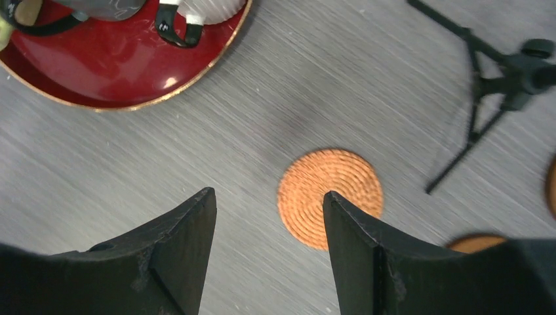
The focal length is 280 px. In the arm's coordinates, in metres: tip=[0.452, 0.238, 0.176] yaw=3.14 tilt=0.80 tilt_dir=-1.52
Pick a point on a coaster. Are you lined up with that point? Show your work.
Coaster: at (330, 170)
Where the gripper would land if it went straight down: (278, 167)
Offset right in the picture ≈ 0.053 m
Offset up in the picture ≈ -0.002 m
Picture right, in the arm's axes = (cos(yaw), sin(yaw)) = (cos(3.14), sin(3.14)) = (-1.000, 0.002)
Picture up, in the arm's axes = (-sin(yaw), cos(yaw)) = (-0.002, -1.000)
Move = offset right × picture right + offset up × picture up = 0.053 × (-1.000, 0.002) + (-0.002) × (-0.002, -1.000) = (-0.053, 0.002) m
New position = tip + move = (0.452, 0.238) + (-0.053, 0.002) = (0.399, 0.240) m
Length of the move = √((-0.053)² + 0.002²) = 0.053 m
Lined up (within 0.02 m)? 0.053 ≥ 0.02, so no
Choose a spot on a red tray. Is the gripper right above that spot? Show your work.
Red tray: at (101, 67)
Where the gripper would land if it went straight down: (278, 167)
Offset right in the picture ≈ -0.182 m
Offset up in the picture ≈ 0.105 m
Picture right, in the arm's axes = (cos(yaw), sin(yaw)) = (cos(3.14), sin(3.14)) = (-1.000, 0.002)
Picture up, in the arm's axes = (-sin(yaw), cos(yaw)) = (-0.002, -1.000)
Move = offset right × picture right + offset up × picture up = -0.182 × (-1.000, 0.002) + 0.105 × (-0.002, -1.000) = (0.182, -0.105) m
New position = tip + move = (0.452, 0.238) + (0.182, -0.105) = (0.634, 0.133) m
Length of the move = √(0.182² + (-0.105)²) = 0.210 m
Lined up (within 0.02 m)? 0.210 ≥ 0.02, so no
